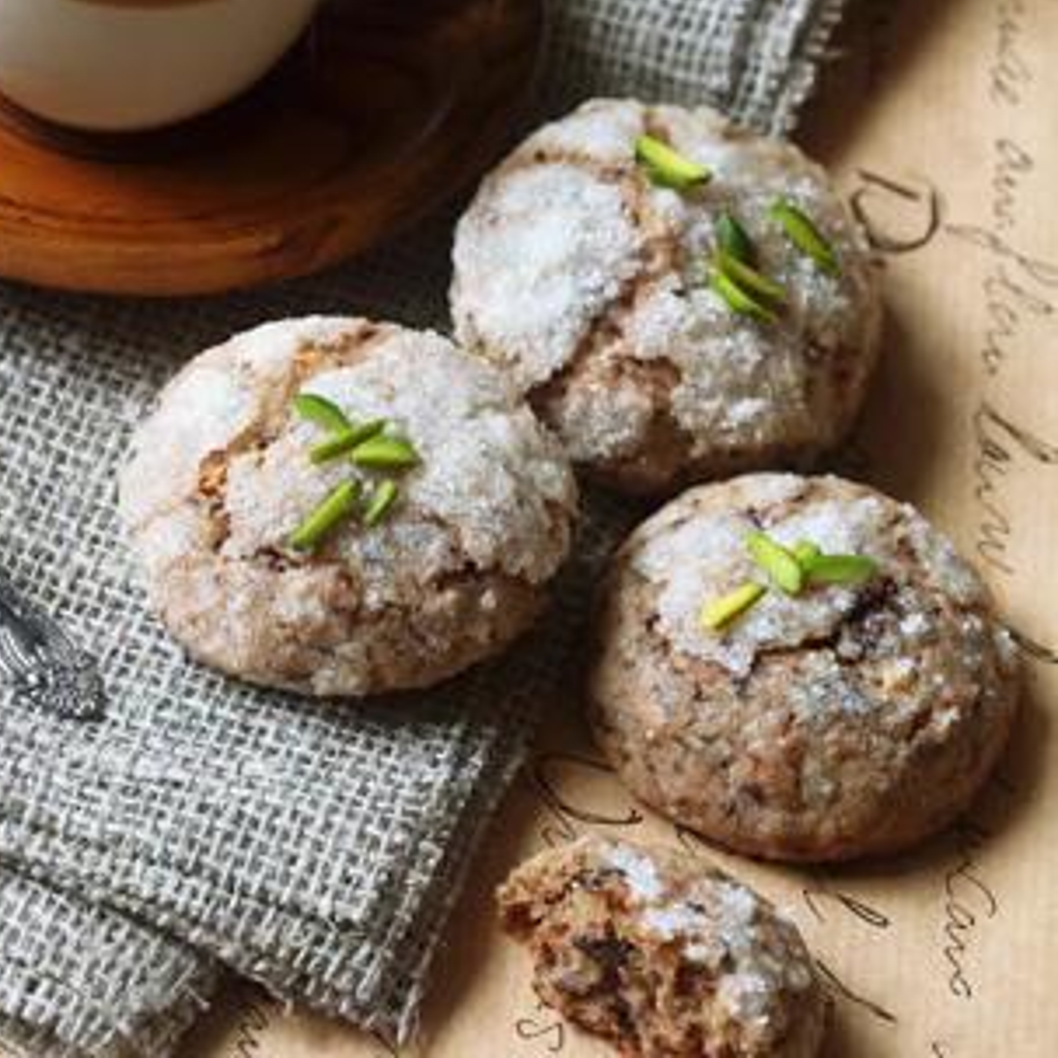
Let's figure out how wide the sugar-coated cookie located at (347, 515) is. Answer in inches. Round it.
2 in
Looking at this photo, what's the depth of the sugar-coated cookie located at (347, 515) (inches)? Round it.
19 in
